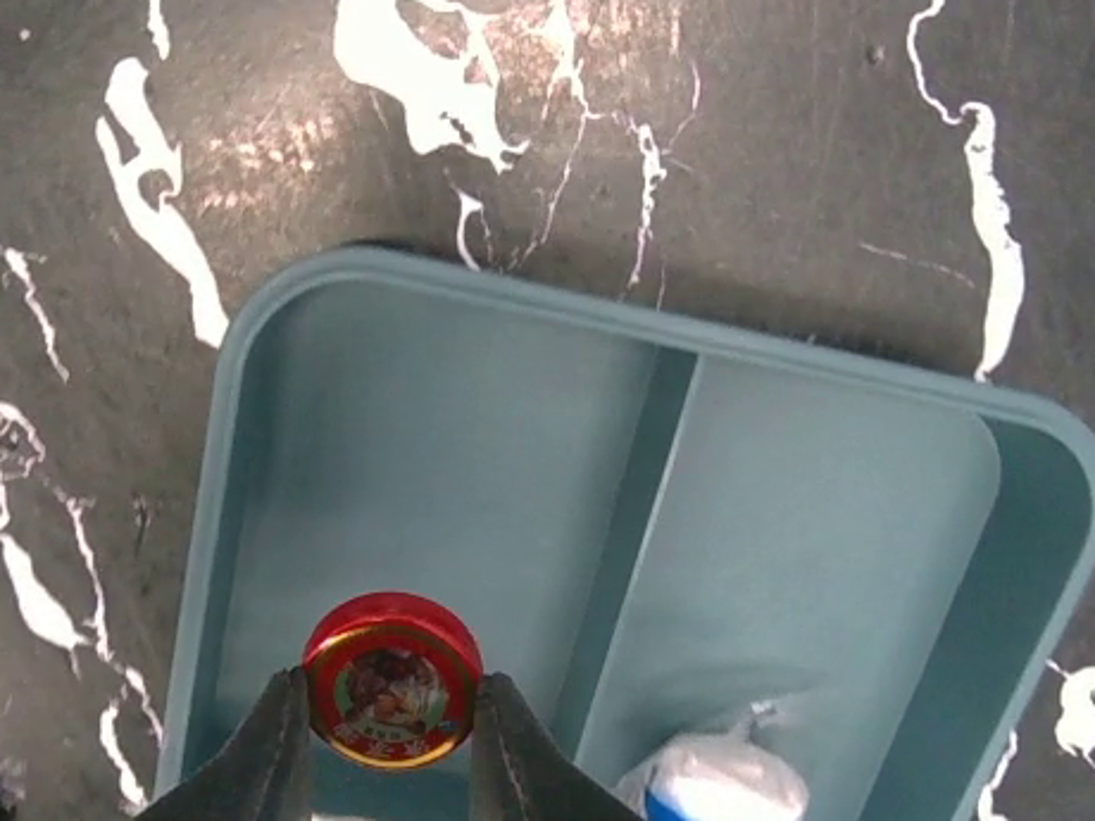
1. Depth to the tray, please. Give it in mm.
roughly 204mm
2. Depth to the small red round tin, please. Give it in mm.
roughly 143mm
3. Depth to the blue-and-white bottle, please. Give it in mm.
roughly 199mm
4. Any idea how wide the small red round tin is (mm)?
roughly 24mm
